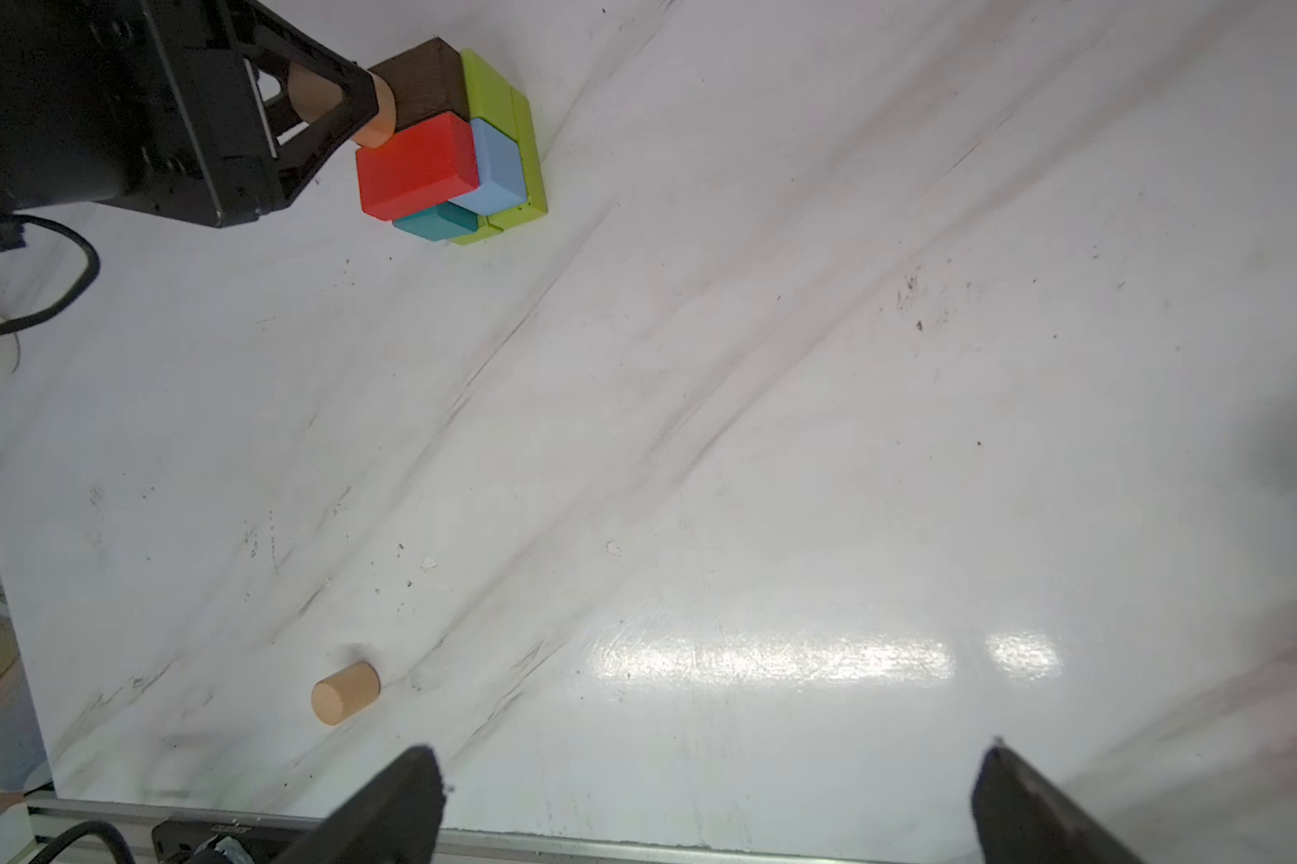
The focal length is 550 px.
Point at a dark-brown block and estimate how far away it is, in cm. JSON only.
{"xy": [425, 83], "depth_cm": 25.8}
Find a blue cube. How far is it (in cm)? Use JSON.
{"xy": [448, 219], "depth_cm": 29.0}
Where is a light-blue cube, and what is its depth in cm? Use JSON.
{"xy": [502, 182], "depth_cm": 27.8}
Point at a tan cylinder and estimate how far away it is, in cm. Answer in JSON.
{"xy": [349, 690], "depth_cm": 37.3}
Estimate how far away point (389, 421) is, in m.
0.363
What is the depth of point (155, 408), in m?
0.431
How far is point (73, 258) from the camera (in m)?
0.440
